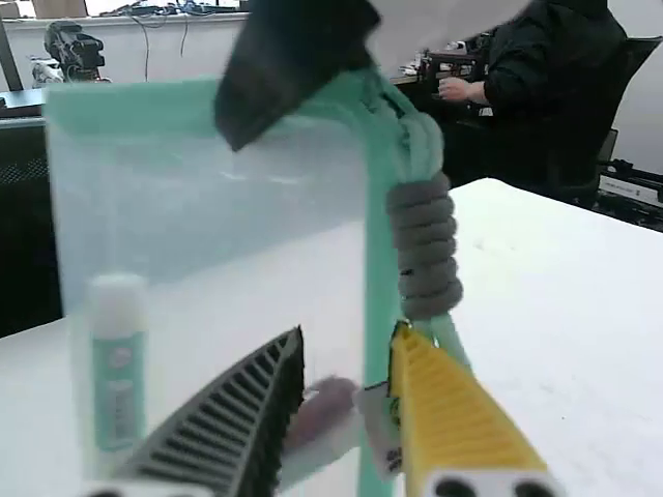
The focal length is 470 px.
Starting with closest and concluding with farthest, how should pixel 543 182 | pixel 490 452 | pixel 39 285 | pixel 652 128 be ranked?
pixel 490 452 < pixel 39 285 < pixel 543 182 < pixel 652 128

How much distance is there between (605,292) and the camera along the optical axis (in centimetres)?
48.7

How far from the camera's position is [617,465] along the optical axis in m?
0.308

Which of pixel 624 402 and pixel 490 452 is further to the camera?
pixel 624 402

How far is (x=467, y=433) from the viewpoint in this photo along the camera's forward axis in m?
0.087

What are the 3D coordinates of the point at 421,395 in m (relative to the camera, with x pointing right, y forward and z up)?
(0.019, 0.100, -0.031)

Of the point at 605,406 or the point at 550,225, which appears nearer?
the point at 605,406

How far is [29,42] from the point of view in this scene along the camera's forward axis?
180.3cm

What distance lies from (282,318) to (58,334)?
0.713 ft

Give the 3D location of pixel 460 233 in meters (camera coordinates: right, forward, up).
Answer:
(0.171, 0.618, 0.023)

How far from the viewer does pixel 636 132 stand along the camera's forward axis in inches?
83.08

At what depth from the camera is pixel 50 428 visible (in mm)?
356

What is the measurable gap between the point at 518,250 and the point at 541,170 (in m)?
0.862

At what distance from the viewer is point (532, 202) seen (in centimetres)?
70.0

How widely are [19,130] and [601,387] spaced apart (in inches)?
22.15

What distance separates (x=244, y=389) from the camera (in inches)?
4.07

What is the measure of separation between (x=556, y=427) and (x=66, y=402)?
37.8 cm

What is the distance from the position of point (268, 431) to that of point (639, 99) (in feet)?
8.238

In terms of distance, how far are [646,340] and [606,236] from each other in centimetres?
21.3

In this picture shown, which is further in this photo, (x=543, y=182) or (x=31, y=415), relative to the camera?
(x=543, y=182)

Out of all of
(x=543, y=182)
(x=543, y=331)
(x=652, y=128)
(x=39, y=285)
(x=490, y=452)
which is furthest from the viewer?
(x=652, y=128)

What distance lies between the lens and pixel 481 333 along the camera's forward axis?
43.4 centimetres

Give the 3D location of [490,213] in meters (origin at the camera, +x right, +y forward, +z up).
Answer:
(0.227, 0.668, 0.053)
